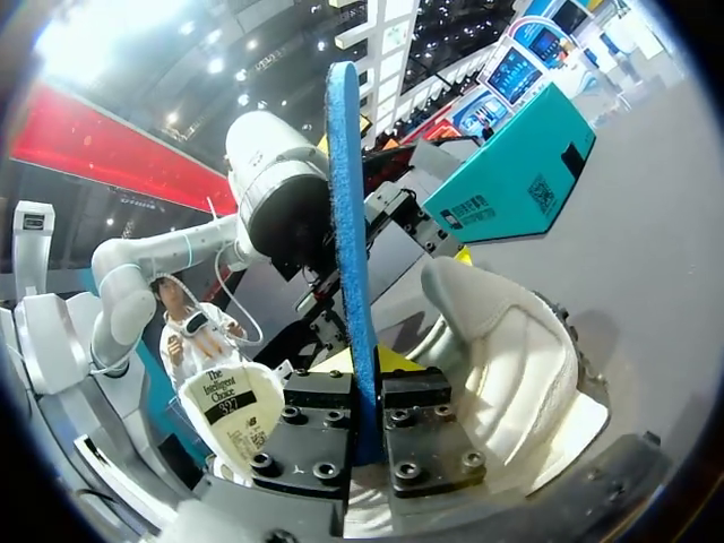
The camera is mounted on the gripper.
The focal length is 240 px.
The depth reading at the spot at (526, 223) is 0.29 m.
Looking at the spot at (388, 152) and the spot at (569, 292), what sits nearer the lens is the spot at (569, 292).
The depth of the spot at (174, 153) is 3.66 m.
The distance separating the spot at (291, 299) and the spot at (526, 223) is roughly 2.59 m.
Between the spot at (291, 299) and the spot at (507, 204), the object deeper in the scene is the spot at (291, 299).
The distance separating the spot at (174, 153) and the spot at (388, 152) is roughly 4.84 m.
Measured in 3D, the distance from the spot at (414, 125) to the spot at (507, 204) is 7.68 m.
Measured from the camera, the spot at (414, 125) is 6.60 m away.
